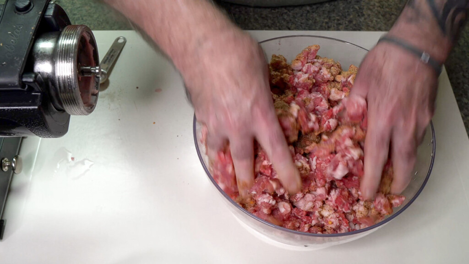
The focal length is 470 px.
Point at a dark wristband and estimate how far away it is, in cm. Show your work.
Pixel: (415, 52)
Opposite edges: (384, 35), (442, 68)
Apparent size = sqrt((442 - 384)**2 + (68 - 35)**2) = 67 px
Physical size ~ 6.6 cm
Depth = focal length * physical size / apparent size = 470 * 6.6 / 67 = 46.3 cm
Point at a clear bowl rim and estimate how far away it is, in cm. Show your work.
Pixel: (311, 233)
Opposite edges: (196, 149), (422, 190)
Apparent size = sqrt((422 - 196)**2 + (190 - 149)**2) = 230 px
Physical size ~ 23.0 cm
Depth = focal length * physical size / apparent size = 470 * 23.0 / 230 = 47.0 cm
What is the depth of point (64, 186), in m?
0.580
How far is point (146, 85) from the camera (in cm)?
65.6
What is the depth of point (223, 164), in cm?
48.6
